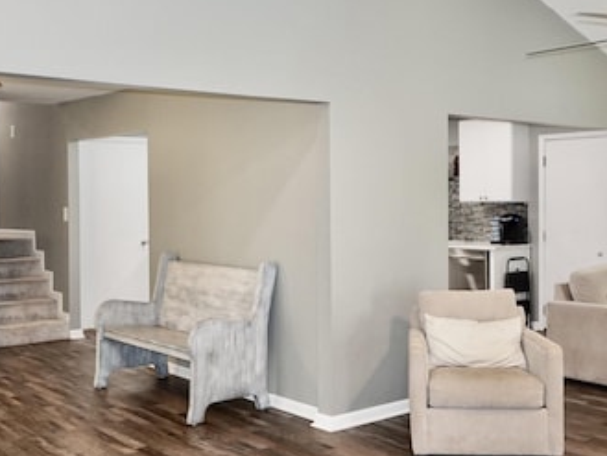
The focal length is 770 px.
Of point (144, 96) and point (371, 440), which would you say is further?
point (144, 96)

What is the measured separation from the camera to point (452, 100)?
5.35 m

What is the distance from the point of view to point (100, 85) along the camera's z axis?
370cm

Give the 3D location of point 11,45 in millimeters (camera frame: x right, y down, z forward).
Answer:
(-1272, -797, 3286)

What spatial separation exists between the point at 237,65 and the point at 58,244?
4344mm

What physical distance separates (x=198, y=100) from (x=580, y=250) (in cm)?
409

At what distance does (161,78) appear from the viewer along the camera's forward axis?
380 centimetres

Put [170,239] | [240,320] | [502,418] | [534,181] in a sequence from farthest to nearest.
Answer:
[534,181]
[170,239]
[240,320]
[502,418]

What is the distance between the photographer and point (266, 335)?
510 cm

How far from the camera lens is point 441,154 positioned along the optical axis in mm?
5286

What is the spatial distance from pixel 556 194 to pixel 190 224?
3.86 meters

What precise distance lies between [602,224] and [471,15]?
9.64 feet

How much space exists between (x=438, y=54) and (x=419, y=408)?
2411 mm

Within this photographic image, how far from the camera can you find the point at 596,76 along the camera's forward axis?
669cm

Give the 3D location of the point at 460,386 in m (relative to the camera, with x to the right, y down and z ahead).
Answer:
(0.81, 0.82, 4.10)

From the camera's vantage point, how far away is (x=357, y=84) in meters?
4.78

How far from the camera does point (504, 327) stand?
445 cm

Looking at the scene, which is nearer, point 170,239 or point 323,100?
point 323,100

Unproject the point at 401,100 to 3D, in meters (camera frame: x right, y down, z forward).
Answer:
(0.63, -0.82, 5.03)

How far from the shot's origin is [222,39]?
4.08 meters

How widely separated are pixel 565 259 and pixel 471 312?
11.4ft

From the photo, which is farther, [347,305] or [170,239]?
[170,239]

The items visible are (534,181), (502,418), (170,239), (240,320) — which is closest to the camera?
(502,418)
